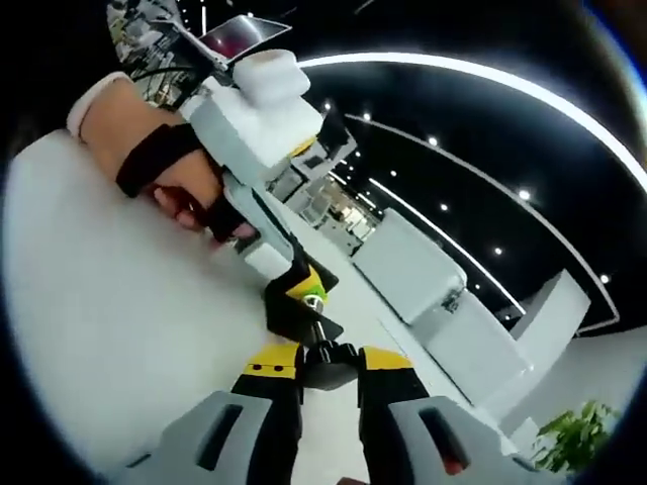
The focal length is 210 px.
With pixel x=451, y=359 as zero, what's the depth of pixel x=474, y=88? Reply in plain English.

The depth of pixel x=474, y=88 minus the depth of pixel x=451, y=359 comes out to 39.7 inches.

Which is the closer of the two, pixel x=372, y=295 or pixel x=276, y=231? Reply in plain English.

Looking at pixel x=372, y=295 and pixel x=276, y=231, the camera sits closer to pixel x=276, y=231.

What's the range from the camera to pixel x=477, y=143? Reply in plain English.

Pixel x=477, y=143 appears at a camera distance of 87.7 inches.

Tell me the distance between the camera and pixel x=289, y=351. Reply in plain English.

Along the camera's viewing axis, pixel x=289, y=351 is 3.6 inches out.

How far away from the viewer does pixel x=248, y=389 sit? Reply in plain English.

From the lens, pixel x=248, y=389 is about 2.4 inches away.

